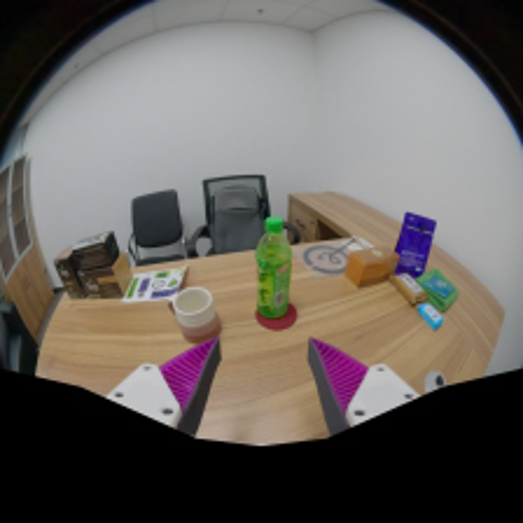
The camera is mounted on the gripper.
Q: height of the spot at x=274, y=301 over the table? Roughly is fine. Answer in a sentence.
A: Its height is 0.05 m.
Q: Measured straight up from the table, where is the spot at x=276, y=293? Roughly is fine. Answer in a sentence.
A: Its height is 0.07 m.
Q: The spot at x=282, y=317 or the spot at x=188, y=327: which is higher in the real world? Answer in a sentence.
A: The spot at x=188, y=327 is higher.
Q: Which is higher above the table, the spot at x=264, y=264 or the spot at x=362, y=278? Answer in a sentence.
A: It's the spot at x=264, y=264.
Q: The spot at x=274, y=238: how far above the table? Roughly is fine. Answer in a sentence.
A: It's 0.18 m up.
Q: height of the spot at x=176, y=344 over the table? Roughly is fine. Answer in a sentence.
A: Its height is 0.00 m.
